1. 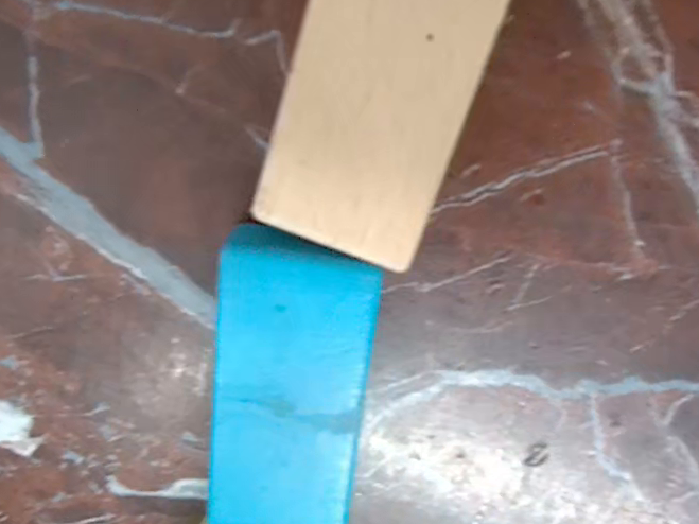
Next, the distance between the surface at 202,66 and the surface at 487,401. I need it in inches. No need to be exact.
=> 3in
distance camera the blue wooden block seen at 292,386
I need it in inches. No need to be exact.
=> 5in
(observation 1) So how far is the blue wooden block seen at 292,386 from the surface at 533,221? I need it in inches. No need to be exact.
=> 2in
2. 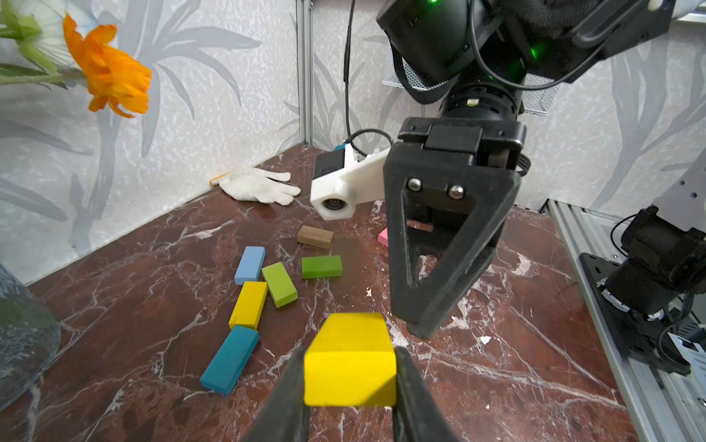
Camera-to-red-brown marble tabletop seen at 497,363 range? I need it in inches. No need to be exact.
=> 12in
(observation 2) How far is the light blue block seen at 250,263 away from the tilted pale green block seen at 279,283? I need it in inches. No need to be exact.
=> 2in
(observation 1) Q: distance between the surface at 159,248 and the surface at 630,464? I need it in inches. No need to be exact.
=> 4in
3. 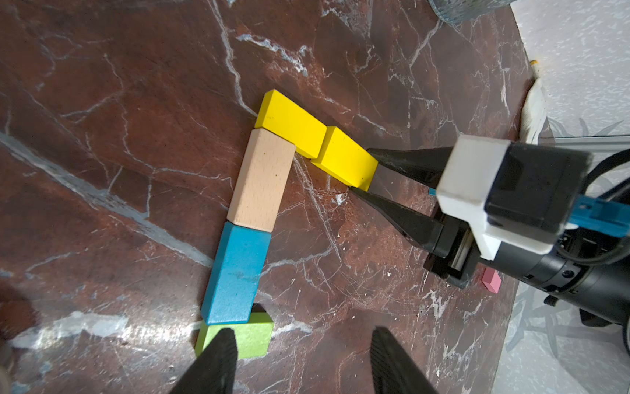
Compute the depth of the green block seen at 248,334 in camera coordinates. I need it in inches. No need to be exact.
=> 7in
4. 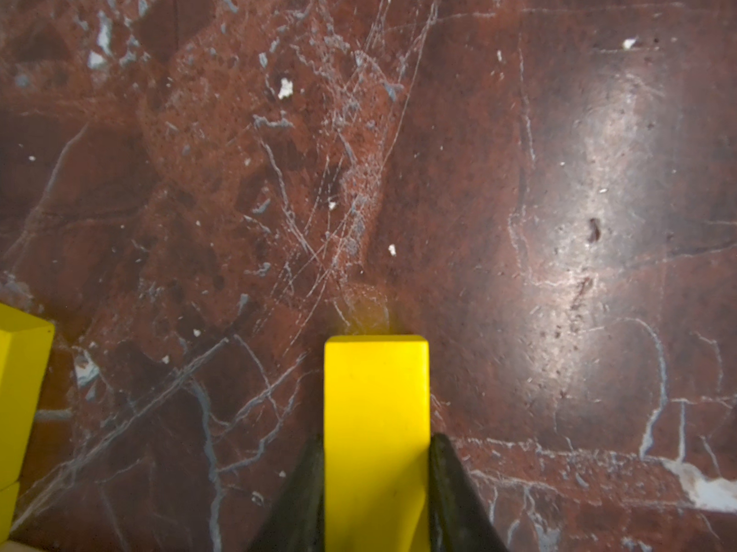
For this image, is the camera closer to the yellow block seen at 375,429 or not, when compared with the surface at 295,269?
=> yes
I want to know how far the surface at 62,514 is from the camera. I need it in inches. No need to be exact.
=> 5in
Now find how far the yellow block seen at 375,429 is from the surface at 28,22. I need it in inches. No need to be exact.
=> 7in
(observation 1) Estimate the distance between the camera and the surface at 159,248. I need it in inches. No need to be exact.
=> 6in
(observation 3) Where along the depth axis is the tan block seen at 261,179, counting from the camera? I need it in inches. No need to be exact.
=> 6in
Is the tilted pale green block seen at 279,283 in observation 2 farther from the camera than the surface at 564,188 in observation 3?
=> yes
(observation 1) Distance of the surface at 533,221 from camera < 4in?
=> no
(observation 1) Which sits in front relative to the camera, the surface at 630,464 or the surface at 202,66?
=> the surface at 202,66
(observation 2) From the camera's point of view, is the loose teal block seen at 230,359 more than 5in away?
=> yes
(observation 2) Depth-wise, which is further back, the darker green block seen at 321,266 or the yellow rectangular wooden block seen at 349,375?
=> the darker green block
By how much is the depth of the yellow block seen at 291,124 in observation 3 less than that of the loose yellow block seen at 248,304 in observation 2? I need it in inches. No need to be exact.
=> 6in
